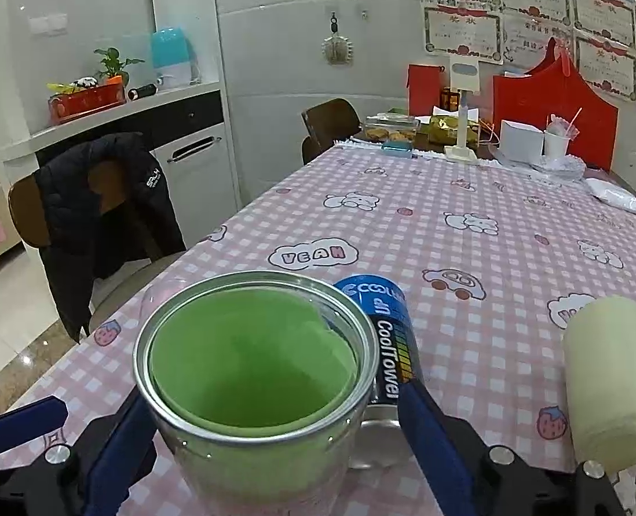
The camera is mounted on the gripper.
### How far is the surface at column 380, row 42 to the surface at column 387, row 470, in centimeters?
In the real scene, the surface at column 380, row 42 and the surface at column 387, row 470 are separated by 129.8 cm, point to point.

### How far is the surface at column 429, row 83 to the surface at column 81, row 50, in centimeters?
In the real scene, the surface at column 429, row 83 and the surface at column 81, row 50 are separated by 127.7 cm, point to point.

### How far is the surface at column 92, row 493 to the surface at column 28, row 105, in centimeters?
In the real scene, the surface at column 92, row 493 and the surface at column 28, row 105 are separated by 138.0 cm, point to point.

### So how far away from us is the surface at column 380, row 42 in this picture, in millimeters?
The surface at column 380, row 42 is at a depth of 1102 mm.

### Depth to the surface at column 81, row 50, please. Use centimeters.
The estimated depth of the surface at column 81, row 50 from the camera is 100.3 cm.

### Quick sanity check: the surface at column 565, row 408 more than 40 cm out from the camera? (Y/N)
N

